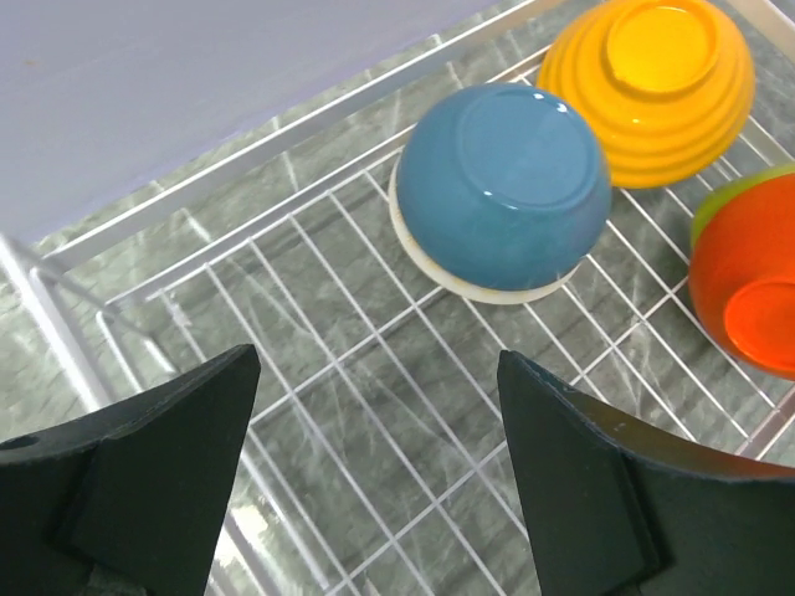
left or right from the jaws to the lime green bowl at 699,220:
Right
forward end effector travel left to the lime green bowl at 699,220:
142 mm
